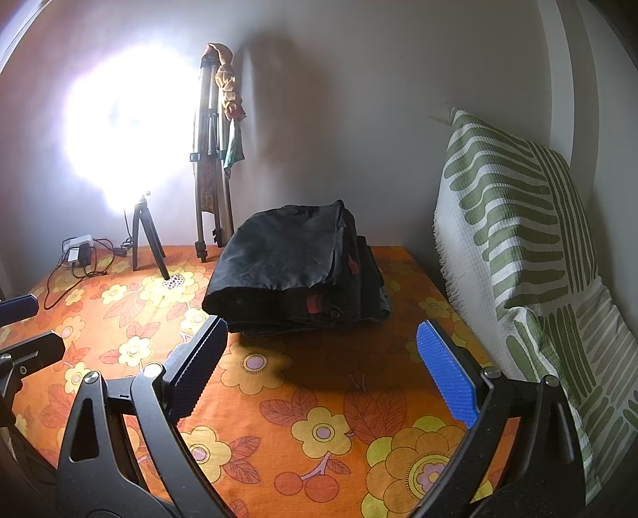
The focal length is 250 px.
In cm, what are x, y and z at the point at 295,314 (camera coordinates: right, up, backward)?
(-3.2, -8.4, -31.1)

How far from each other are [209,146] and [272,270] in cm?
33.6

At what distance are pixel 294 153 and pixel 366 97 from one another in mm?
224

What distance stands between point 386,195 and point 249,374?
1.713ft

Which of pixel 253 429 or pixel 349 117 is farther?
pixel 349 117

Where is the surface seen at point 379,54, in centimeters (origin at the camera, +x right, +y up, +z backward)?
(14.3, 47.1, -43.8)

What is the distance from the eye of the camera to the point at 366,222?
2.122 ft

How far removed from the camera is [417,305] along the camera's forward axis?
0.447 metres

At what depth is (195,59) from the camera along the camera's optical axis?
38.4cm

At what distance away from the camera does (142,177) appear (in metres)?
0.407

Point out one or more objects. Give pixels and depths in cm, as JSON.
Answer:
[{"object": "black pants", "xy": [295, 271], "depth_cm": 30.3}, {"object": "green-striped white pillow", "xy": [526, 258], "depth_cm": 35.7}]

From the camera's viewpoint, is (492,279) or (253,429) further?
(492,279)

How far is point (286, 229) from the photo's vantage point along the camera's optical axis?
0.421 metres

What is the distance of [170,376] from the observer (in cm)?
6.0

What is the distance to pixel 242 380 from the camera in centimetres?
27.9

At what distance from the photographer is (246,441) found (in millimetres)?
201

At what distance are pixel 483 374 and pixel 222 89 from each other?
536 mm

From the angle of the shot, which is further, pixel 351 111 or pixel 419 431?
pixel 351 111
